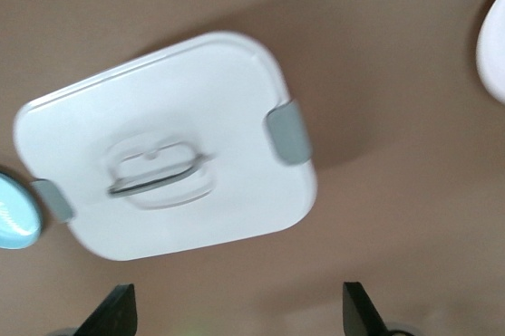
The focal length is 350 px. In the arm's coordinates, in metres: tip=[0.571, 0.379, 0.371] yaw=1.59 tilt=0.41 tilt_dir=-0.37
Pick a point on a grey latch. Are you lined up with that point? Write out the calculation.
Grey latch: pixel (285, 123)
Spot straight below the gripper: (283, 120)
Offset right in the picture ≈ 0.001 m
Offset up in the picture ≈ -0.004 m
Picture right, in the arm's axes = (cos(yaw), sin(yaw)) = (cos(1.59), sin(1.59)) = (-0.019, 1.000)
Picture up, in the arm's axes = (-sin(yaw), cos(yaw)) = (-1.000, -0.019)
Move = offset right · picture right + offset up · picture up = 0.001 · (-0.019, 1.000) + (-0.004) · (-1.000, -0.019) = (0.004, 0.001) m
New position = tip + move = (0.571, 0.379) + (0.004, 0.001) = (0.575, 0.380) m
Distance to move = √(0.004² + 0.001²) = 0.004 m
Lined up (within 0.02 m)? 0.004 < 0.02, so yes
